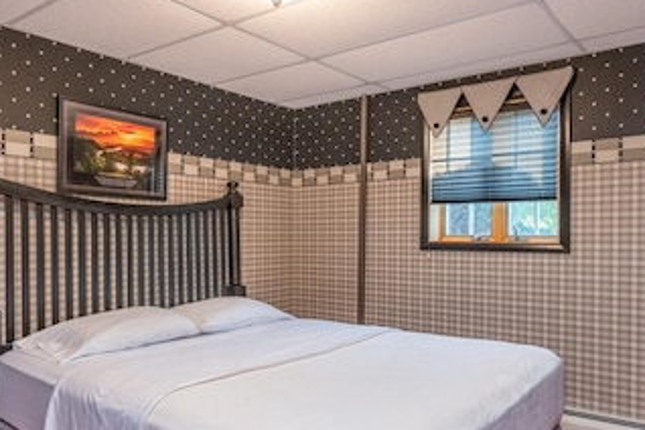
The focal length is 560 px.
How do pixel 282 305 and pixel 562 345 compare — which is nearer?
pixel 562 345

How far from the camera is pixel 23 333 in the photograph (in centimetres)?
299

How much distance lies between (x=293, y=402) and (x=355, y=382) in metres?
0.35

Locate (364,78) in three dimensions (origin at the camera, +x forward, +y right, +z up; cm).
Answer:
(414, 30, 99)

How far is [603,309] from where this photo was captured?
350 cm

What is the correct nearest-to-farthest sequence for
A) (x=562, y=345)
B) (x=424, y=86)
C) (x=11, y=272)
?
(x=11, y=272), (x=562, y=345), (x=424, y=86)

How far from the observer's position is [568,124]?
145 inches

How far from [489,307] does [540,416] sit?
5.16ft

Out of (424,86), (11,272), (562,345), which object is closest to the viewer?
(11,272)

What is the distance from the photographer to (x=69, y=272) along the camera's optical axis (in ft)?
10.6

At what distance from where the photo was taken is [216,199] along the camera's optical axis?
4.22 metres

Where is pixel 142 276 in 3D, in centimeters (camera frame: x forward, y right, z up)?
(362, -118, -42)

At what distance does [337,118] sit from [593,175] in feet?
6.96

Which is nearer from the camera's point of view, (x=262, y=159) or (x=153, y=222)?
(x=153, y=222)

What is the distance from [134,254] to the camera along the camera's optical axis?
3599mm

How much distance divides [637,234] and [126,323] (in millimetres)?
3018

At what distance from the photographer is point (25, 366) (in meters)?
2.59

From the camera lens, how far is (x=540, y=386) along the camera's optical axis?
7.81 ft

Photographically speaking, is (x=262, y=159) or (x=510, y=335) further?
(x=262, y=159)

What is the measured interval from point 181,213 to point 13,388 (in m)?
1.63

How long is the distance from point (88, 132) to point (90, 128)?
3 centimetres

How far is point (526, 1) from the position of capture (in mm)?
2843

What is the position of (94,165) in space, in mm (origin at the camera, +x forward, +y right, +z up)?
(3478, -1428, 301)
